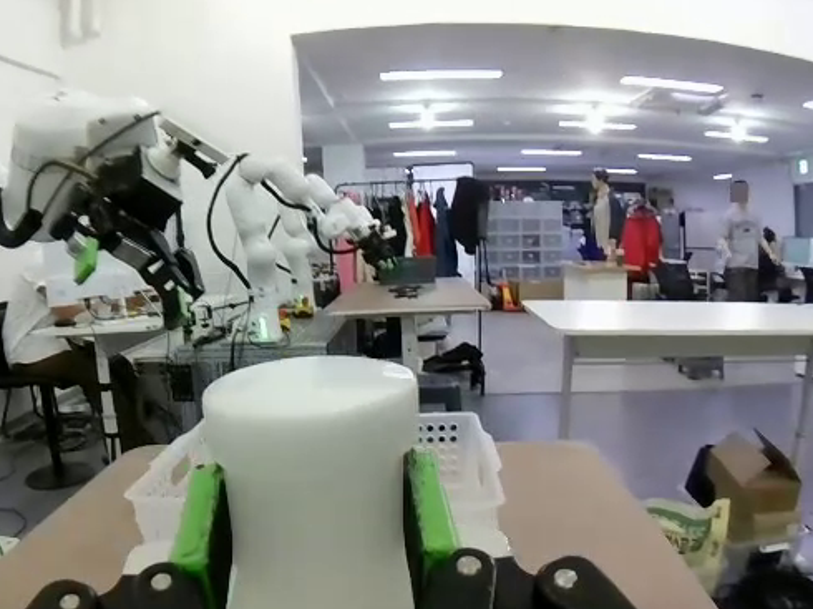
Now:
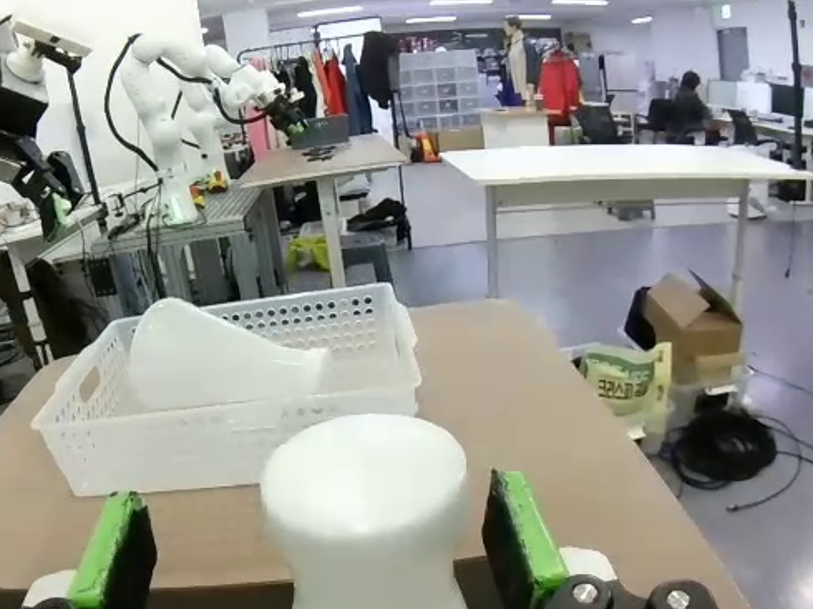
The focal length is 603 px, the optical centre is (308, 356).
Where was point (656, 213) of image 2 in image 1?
[725, 372]
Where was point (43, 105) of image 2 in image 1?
[178, 202]
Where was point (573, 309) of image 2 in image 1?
[637, 466]
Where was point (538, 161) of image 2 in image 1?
[615, 314]
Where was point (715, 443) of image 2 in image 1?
[765, 601]
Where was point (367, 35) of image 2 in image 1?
[460, 180]
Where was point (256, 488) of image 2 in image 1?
hidden
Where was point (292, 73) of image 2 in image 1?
[386, 211]
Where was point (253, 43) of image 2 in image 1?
[350, 178]
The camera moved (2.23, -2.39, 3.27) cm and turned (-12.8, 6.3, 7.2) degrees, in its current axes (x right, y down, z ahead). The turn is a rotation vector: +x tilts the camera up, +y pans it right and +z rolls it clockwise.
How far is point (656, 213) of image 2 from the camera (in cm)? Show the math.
Match in image 1: (725, 372)
Lens distortion: too large to triangulate
Depth ≈ 412.6 cm
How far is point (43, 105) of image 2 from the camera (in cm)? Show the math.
Match in image 1: (178, 202)
Lens distortion: too large to triangulate
Depth ≈ 44.2 cm
